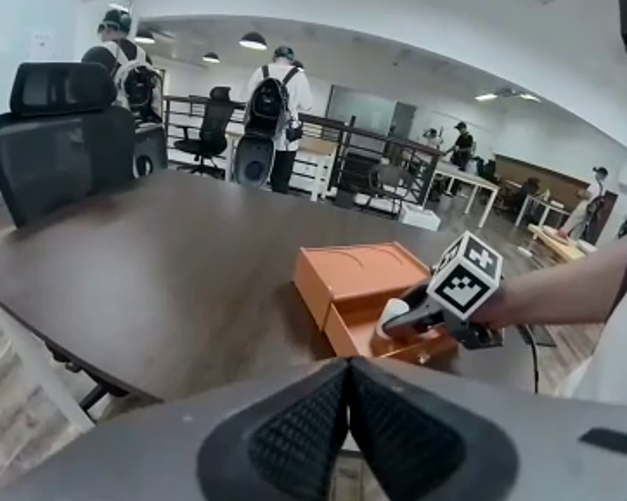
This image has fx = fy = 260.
How far does the camera sit from the box at (355, 279)? In inches, please. Just the number.
18.1
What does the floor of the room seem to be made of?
The floor seems to be made of wood or wood-look planks.
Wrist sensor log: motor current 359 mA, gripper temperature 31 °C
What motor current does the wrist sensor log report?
The log reports a motor current of 359 mA.
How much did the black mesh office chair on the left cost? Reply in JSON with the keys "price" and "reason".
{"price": null, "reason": "The photo can't show what the chair cost."}
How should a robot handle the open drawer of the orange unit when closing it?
It should wait until the hand and gripper are clear, then push the drawer's front gently and squarely so it slides in without tipping the contents.
Work out whether the spot at pixel (108, 299) or the spot at pixel (395, 181) is the more distant one.
spot at pixel (395, 181)
